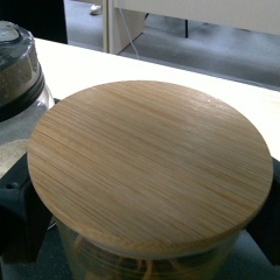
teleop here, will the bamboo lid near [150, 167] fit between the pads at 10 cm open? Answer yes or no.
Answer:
Yes.
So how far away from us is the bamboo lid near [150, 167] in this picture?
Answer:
5.9 cm.
